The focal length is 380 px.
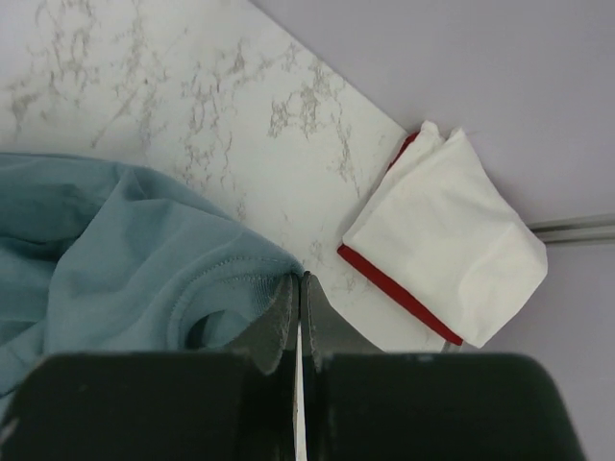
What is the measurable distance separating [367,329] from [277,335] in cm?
43.0

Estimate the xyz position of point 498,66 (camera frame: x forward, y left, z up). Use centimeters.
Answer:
(39.2, -20.3, 17.4)

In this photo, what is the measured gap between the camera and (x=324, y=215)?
487 mm

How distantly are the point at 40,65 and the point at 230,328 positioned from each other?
14.89 inches

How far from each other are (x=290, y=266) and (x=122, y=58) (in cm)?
38.4

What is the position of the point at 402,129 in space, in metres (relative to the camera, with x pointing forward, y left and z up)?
(0.550, -0.141, 0.150)

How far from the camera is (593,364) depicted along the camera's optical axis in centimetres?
43.2

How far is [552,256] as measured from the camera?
21.87 inches

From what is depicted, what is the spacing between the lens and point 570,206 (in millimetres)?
518

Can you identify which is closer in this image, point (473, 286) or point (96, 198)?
point (96, 198)

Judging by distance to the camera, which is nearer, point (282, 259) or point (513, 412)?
point (513, 412)

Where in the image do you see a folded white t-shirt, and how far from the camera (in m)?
(447, 240), 0.473 m

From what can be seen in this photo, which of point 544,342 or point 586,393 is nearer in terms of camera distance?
point 586,393

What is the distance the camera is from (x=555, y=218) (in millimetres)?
555

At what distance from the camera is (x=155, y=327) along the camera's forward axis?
184 millimetres

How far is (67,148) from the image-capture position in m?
0.384

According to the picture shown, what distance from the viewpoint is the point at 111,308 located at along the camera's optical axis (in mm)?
257

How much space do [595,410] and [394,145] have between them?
0.394m
